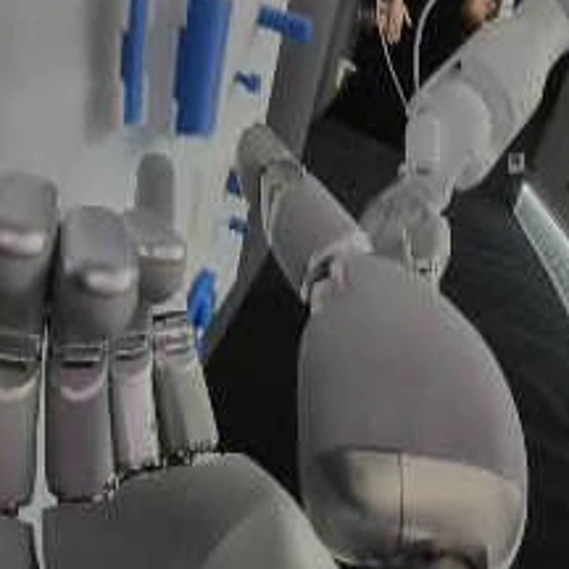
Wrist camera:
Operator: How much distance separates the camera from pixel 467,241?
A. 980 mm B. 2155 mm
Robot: B
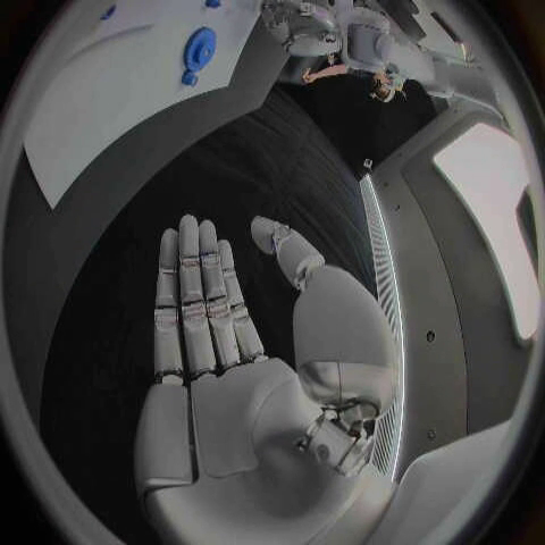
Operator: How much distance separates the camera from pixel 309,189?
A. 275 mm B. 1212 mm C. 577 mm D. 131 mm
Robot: B
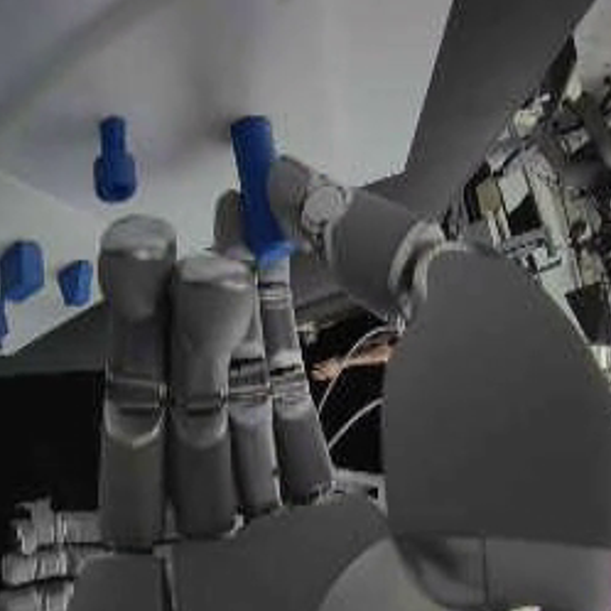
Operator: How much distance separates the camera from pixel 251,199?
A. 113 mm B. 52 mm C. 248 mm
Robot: A
